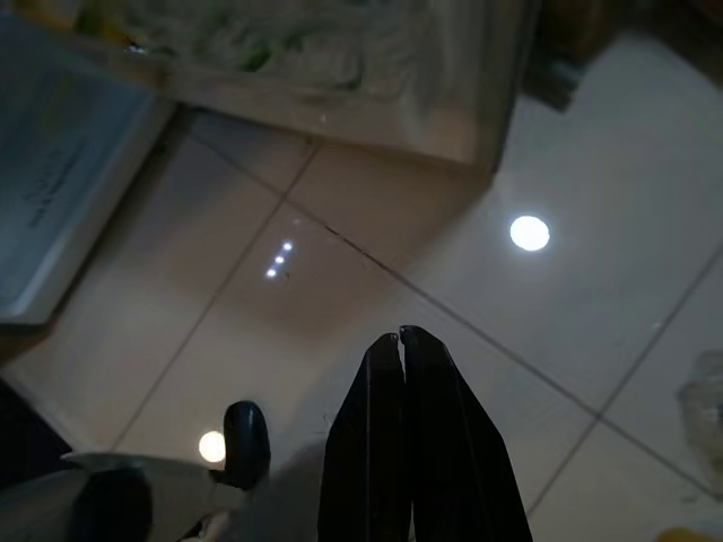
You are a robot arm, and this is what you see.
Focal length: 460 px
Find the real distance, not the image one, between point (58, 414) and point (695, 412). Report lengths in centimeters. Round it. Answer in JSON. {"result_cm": 98}
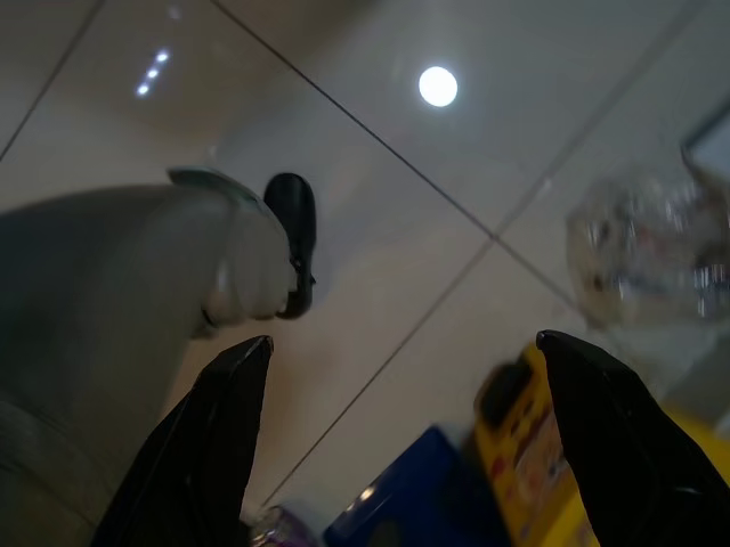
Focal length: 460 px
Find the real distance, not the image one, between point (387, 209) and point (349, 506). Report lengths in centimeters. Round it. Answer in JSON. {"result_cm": 47}
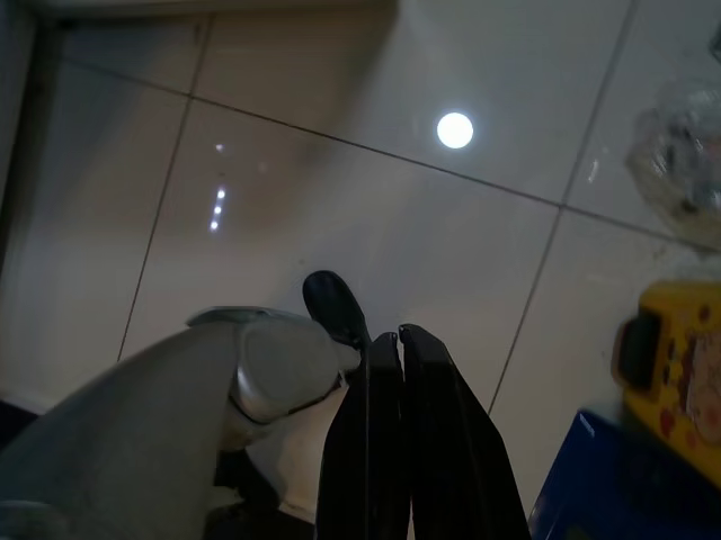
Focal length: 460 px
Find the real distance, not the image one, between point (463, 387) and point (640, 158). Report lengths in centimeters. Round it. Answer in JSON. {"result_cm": 66}
